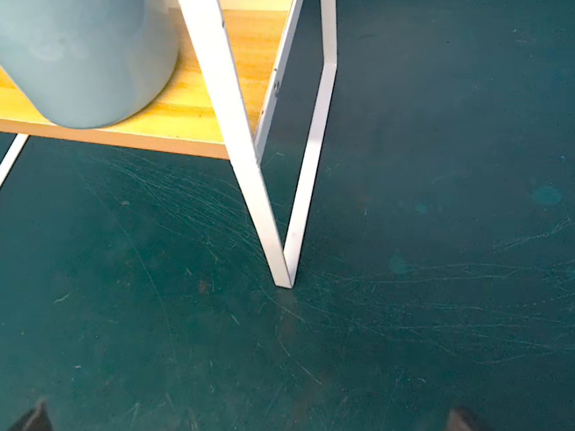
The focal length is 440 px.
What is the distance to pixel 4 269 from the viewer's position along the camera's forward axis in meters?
0.352

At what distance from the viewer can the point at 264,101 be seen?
19.6 centimetres

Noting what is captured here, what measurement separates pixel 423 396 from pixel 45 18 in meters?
0.281

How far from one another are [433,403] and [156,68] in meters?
0.246

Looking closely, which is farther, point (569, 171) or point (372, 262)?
point (569, 171)

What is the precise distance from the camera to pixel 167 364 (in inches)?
12.22

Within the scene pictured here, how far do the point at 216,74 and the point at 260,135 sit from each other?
46 millimetres

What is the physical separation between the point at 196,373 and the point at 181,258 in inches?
3.29

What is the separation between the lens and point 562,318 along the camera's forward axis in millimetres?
309

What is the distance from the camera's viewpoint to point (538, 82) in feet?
1.292

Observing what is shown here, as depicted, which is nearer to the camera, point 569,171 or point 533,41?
point 569,171

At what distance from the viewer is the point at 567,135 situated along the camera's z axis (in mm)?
369

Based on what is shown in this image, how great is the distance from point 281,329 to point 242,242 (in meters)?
0.070

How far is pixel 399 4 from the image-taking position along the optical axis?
0.454 metres

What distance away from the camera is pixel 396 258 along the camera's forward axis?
33.4 centimetres

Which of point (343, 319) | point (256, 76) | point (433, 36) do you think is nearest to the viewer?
point (256, 76)

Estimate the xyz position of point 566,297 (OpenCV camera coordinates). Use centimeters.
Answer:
(18.0, 4.9, 31.5)

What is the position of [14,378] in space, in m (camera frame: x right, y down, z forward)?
(-0.202, 0.112, 0.311)

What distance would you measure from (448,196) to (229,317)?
18.5 centimetres

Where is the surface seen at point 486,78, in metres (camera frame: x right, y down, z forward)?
(0.169, -0.111, 0.400)

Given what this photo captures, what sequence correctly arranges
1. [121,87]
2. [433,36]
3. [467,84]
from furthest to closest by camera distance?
[433,36] → [467,84] → [121,87]

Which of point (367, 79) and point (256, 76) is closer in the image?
point (256, 76)

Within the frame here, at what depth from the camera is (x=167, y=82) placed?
0.673 ft
